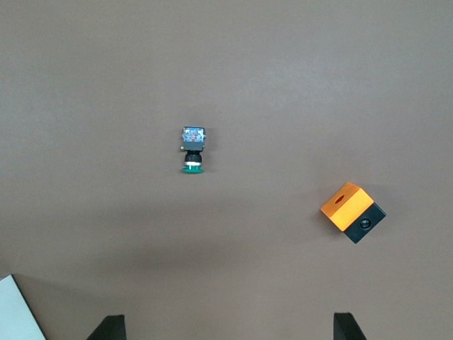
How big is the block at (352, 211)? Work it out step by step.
True span ~ 8.7 cm
Endpoints: (336, 194), (370, 229)
Apparent span = sqrt((370 - 336)**2 + (229 - 194)**2) = 49 px
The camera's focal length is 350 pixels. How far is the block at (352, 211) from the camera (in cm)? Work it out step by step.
Distance = focal length * true span / apparent span = 350 * 8.7 / 49 = 62.1 cm
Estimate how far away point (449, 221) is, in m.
0.67
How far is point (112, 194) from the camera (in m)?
0.64
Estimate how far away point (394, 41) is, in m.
0.61
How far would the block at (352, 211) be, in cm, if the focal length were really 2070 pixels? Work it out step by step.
Distance = focal length * true span / apparent span = 2070 * 8.7 / 49 = 367.5 cm
